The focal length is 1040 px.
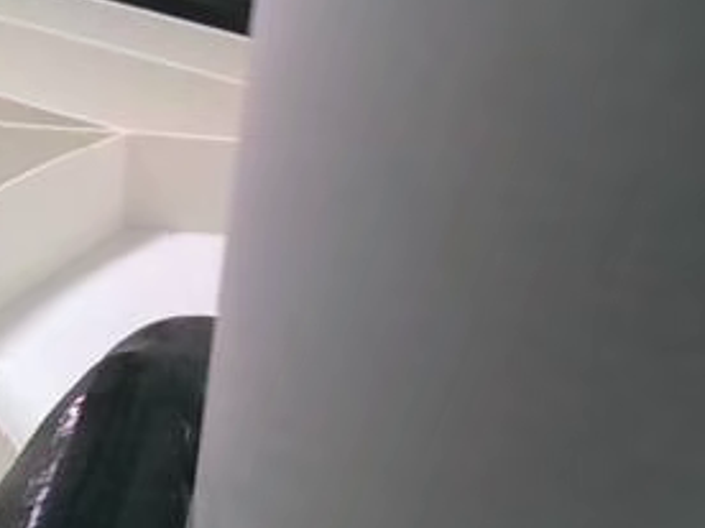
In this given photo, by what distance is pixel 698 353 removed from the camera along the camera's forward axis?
52 mm

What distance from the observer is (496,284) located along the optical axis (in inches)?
2.12

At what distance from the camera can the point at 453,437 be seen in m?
0.06

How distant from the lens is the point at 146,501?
0.208 feet

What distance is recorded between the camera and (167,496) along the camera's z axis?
6.4cm

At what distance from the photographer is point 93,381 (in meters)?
0.07

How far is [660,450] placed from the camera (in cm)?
5.4

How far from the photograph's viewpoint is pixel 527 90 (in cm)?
5.1

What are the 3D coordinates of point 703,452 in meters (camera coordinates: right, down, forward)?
(0.018, 0.010, 0.054)

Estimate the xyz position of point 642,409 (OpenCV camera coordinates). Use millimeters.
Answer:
(15, 8, 54)

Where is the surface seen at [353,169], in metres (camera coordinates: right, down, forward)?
(0.000, -0.005, 0.056)

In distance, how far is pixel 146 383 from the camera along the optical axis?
0.07 meters
